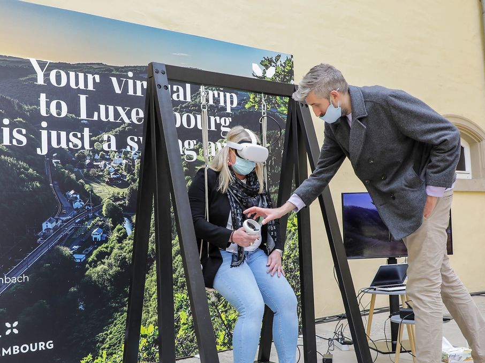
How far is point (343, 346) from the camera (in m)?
3.852
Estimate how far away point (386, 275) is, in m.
3.803
